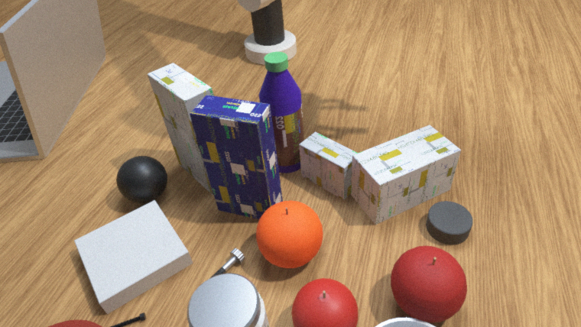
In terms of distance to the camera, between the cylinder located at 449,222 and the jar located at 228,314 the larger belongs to the cylinder.
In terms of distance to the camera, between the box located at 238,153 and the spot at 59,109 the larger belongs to the spot at 59,109.
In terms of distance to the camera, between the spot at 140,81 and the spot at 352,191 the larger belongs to the spot at 140,81.
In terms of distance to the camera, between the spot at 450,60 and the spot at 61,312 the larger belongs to the spot at 450,60.
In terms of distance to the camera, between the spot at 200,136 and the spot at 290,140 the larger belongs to the spot at 290,140.
